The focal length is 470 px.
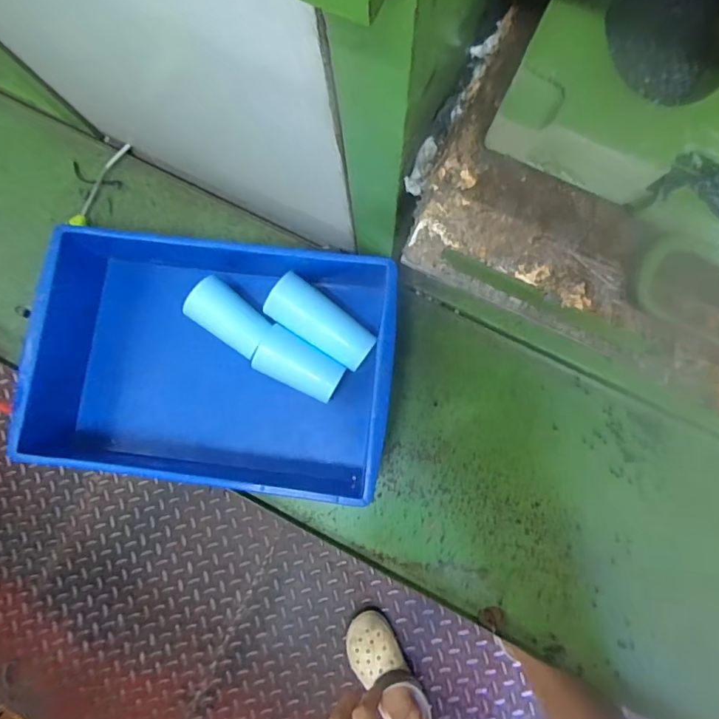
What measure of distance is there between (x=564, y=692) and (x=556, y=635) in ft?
0.452

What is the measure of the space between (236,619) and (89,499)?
1.344 feet

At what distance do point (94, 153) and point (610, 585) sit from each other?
0.895 metres

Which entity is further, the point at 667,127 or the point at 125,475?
the point at 125,475

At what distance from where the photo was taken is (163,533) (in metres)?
1.008

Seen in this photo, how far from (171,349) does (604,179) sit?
57.6 centimetres

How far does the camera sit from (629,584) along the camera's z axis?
59.1 centimetres

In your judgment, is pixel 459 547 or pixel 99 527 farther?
pixel 99 527

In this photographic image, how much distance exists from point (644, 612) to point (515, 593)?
159mm

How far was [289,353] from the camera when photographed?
0.565m

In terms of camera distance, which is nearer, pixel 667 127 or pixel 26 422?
pixel 667 127

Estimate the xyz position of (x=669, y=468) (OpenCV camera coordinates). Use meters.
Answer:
(0.387, 0.136, 0.595)

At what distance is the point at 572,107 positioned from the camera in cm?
26.5

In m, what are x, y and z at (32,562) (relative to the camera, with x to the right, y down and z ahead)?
(-0.714, 0.443, 1.007)

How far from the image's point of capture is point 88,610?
39.65 inches

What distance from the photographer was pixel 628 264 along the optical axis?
30.8 cm

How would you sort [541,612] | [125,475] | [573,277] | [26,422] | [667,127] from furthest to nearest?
[125,475] → [541,612] → [26,422] → [573,277] → [667,127]

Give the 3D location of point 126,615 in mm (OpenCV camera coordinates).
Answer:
(-502, 551, 1002)

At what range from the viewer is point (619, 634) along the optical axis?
0.586 m

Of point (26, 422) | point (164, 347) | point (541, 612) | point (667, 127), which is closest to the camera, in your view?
point (667, 127)

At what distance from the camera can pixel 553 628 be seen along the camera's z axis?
1.913ft

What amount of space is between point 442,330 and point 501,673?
0.772 m

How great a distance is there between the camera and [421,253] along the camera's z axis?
314 mm
